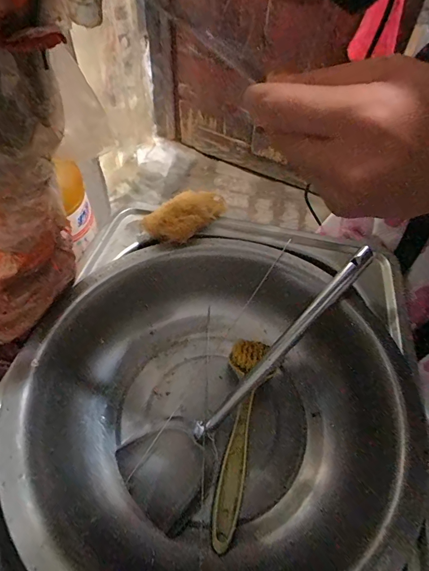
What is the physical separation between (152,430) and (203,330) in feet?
0.44

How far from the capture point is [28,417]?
0.30 meters

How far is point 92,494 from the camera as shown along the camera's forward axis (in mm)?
332

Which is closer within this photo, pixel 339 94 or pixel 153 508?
pixel 339 94

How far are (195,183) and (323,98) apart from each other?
61.77 inches

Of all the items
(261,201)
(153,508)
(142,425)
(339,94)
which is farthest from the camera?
(261,201)

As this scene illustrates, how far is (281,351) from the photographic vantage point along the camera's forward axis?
1.205 ft

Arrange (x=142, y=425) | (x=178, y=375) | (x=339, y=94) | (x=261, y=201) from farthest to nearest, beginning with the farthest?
(x=261, y=201) > (x=178, y=375) > (x=142, y=425) > (x=339, y=94)

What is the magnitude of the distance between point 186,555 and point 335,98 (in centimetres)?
35.8

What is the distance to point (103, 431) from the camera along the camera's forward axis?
373 mm

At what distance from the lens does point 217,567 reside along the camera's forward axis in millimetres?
296

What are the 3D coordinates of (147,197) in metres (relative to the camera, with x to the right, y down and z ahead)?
(-0.299, -0.390, 1.555)

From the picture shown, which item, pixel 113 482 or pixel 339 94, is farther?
pixel 113 482

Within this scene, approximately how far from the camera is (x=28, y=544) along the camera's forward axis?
239 millimetres

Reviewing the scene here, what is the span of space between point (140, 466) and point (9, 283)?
0.720ft

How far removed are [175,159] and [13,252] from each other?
5.257ft

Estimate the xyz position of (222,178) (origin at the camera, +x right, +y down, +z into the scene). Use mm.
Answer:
(38, -521, 1693)

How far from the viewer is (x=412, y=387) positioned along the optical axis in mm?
488

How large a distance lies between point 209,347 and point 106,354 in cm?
12.5

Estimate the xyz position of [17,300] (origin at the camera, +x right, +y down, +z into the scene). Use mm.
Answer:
(-170, 13, 302)

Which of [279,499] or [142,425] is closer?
[279,499]

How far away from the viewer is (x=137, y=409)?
1.300 feet

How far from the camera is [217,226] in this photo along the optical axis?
0.45m
